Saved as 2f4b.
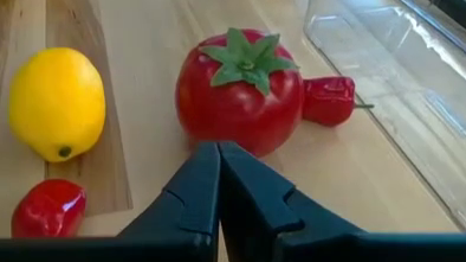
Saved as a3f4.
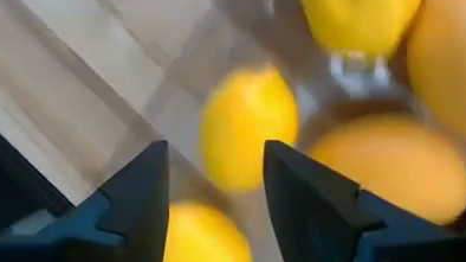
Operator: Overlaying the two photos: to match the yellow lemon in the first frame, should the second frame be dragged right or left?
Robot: Left
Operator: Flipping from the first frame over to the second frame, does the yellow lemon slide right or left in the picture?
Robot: Right
